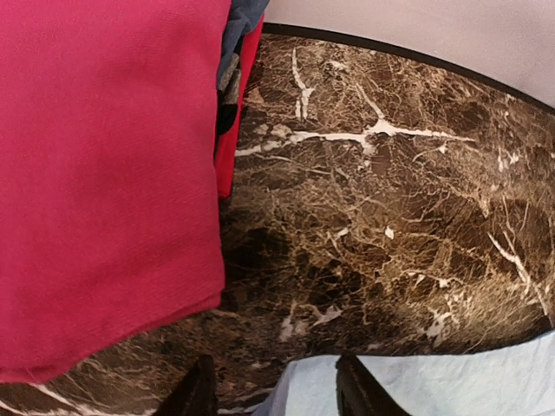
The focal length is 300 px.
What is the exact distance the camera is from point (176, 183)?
0.10 meters

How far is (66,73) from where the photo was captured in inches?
3.42

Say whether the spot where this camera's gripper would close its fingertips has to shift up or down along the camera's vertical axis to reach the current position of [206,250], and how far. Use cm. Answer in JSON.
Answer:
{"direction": "up", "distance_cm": 3.9}

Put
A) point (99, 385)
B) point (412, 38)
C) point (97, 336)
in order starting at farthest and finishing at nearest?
point (412, 38) > point (99, 385) > point (97, 336)

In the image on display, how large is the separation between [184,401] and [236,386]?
0.13 meters

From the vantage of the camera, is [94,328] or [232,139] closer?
[94,328]

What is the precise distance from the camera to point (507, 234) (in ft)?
0.69

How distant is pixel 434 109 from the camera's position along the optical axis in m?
0.23

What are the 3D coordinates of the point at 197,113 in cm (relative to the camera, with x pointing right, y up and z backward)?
(-3.2, 4.2, -12.3)

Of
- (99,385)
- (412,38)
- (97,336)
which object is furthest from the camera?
(412,38)

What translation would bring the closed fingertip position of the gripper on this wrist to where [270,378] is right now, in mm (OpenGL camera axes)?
(-2, -56, -80)

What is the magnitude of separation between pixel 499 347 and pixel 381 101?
24.1cm

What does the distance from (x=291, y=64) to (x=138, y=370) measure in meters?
0.26

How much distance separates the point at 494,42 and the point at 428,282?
0.883 feet

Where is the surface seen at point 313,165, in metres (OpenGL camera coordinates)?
(0.031, 0.031, -0.206)

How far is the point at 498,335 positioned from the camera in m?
0.19

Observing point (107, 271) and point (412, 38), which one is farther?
point (412, 38)

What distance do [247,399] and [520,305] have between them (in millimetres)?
253

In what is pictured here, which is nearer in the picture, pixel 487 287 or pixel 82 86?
pixel 82 86

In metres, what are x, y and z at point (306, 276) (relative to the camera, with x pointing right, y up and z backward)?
(0.024, -0.043, -0.189)

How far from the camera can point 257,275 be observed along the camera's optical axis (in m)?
0.19

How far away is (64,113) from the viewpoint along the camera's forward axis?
8.5 centimetres

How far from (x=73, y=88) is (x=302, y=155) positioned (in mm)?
154

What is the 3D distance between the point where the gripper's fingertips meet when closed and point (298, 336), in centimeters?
9.3

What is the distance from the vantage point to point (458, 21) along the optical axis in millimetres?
212

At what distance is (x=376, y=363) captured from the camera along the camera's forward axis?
7.03 inches

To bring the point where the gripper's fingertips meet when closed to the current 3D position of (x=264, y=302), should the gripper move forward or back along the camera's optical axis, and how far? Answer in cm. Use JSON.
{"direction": "forward", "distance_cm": 9.1}
